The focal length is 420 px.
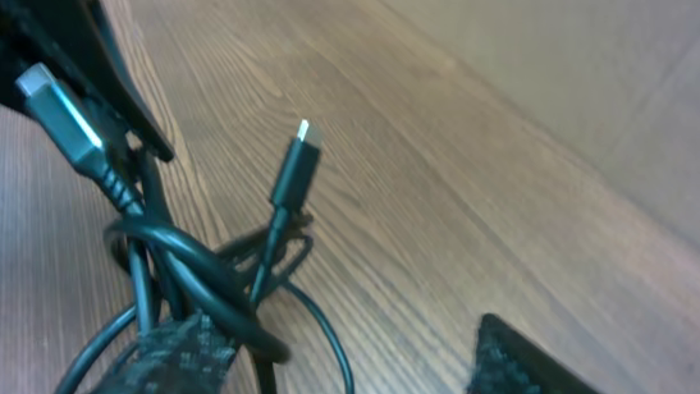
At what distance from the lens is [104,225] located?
0.350 meters

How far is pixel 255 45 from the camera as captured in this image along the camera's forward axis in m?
0.562

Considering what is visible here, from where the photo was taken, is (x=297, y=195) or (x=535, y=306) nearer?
(x=297, y=195)

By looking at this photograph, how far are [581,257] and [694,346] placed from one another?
3.83 inches

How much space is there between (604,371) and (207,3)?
0.680 m

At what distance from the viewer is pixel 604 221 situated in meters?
0.394

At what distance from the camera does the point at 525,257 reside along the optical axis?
0.359 m

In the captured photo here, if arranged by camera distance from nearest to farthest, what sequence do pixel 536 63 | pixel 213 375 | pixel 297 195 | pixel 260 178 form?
pixel 213 375
pixel 297 195
pixel 260 178
pixel 536 63

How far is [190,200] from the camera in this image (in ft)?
1.229

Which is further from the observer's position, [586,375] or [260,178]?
[260,178]

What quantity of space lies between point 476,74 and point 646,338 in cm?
36.4

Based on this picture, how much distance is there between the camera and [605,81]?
16.02 inches

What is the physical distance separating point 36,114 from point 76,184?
1.056 feet

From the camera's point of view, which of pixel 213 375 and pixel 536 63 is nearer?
pixel 213 375

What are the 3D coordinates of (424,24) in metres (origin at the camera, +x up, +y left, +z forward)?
(0.260, -0.112, 0.615)

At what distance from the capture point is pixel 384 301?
323mm

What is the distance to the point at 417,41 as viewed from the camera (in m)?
0.602

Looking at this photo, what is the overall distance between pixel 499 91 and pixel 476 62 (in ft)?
0.180

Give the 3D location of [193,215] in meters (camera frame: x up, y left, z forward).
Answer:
(-0.016, 0.136, 0.364)

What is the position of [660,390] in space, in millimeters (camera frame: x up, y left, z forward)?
(-137, -220, 293)

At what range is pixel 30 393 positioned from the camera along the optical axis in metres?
0.265

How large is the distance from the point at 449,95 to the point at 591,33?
16.5cm

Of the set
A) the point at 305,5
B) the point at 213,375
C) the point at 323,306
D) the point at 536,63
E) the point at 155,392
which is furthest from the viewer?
the point at 305,5
